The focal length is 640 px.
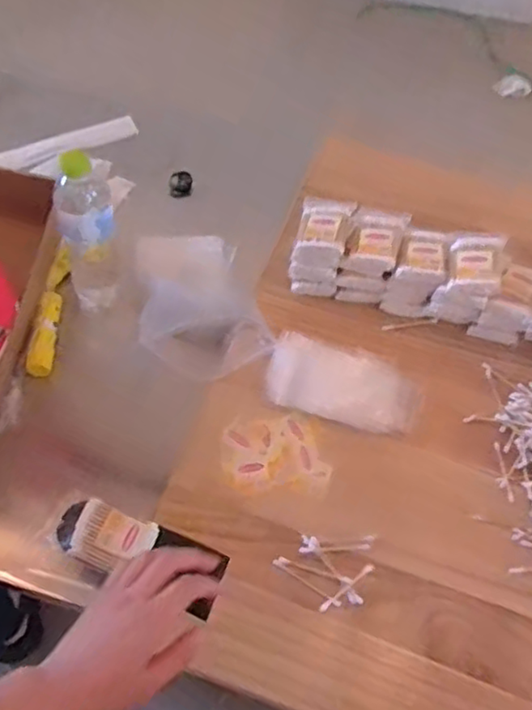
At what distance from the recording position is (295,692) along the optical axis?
1.919 feet

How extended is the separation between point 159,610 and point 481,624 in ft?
1.111

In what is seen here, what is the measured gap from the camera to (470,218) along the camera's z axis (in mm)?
1301

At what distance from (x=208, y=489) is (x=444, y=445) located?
0.271 m

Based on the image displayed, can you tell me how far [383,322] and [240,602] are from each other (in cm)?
38.5

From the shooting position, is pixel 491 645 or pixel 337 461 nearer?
pixel 491 645

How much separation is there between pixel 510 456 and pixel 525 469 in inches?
0.81

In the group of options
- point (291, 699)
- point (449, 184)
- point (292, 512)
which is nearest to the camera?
point (291, 699)

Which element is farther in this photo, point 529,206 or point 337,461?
point 529,206

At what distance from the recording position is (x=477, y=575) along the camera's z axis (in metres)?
0.649

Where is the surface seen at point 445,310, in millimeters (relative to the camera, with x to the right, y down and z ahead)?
(221, -55, 797)

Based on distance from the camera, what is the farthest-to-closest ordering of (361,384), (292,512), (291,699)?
1. (361,384)
2. (292,512)
3. (291,699)

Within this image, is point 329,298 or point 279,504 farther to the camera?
point 329,298

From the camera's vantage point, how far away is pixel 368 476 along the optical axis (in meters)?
0.703

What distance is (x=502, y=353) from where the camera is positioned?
0.815 metres

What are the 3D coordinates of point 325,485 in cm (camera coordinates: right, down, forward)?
(6.3, 13.9, 69.5)

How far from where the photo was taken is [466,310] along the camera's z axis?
784 mm

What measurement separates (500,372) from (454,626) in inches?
12.02

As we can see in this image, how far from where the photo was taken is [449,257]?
0.769 meters

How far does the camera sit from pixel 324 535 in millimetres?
661

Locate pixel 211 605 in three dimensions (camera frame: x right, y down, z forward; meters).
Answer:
(-0.052, 0.238, 0.618)

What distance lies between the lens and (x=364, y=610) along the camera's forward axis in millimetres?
631

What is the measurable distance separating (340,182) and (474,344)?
54.2 centimetres
